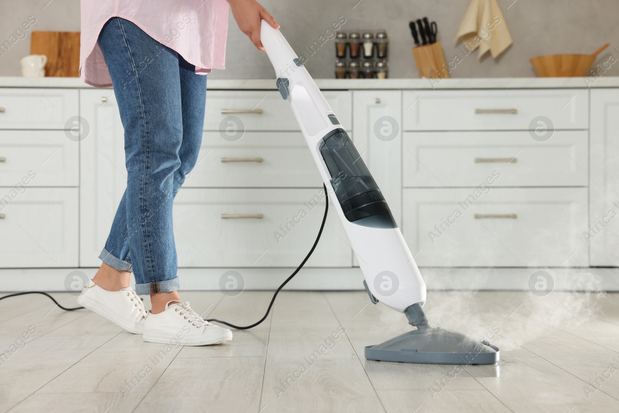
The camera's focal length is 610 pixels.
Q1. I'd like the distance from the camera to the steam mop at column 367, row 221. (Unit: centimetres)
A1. 156.6

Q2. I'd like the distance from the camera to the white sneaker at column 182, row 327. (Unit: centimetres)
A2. 177.0

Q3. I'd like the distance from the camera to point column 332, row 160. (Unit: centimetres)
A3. 162.3

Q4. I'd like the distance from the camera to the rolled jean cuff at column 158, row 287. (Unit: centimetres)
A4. 178.9

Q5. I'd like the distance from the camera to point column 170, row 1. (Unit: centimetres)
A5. 176.6

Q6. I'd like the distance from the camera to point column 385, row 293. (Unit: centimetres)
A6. 154.2

